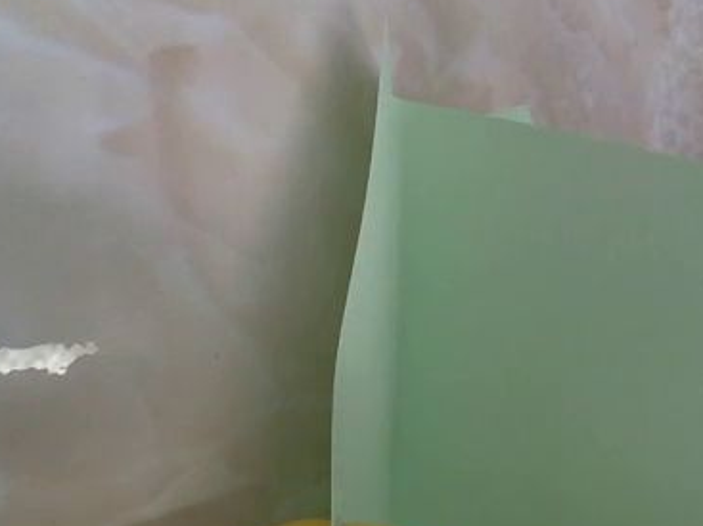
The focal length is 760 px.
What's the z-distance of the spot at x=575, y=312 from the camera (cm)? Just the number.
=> 12.2
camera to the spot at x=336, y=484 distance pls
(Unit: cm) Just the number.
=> 10.3
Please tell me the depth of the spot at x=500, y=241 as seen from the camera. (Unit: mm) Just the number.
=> 122
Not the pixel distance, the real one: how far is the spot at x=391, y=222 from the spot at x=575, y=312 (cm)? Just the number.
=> 3.3
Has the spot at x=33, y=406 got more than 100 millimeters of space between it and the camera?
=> no
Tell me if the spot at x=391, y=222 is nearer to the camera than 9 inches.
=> yes
